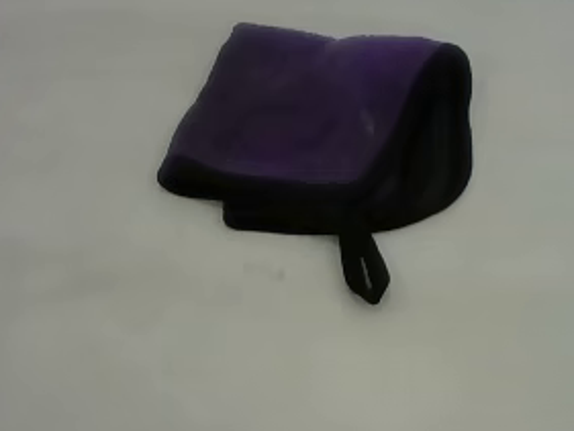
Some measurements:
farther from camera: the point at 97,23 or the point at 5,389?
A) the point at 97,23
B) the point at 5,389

A)

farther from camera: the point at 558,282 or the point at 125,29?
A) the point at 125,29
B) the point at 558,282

A)

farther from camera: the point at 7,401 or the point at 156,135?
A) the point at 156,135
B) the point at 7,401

A)

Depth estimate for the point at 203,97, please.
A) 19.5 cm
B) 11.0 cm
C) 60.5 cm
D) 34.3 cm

C)

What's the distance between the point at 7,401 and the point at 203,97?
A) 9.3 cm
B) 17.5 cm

B)

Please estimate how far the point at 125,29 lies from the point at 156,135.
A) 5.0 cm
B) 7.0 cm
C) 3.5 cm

B)

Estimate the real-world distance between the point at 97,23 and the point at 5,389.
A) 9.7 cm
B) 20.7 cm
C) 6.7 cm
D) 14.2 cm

B)

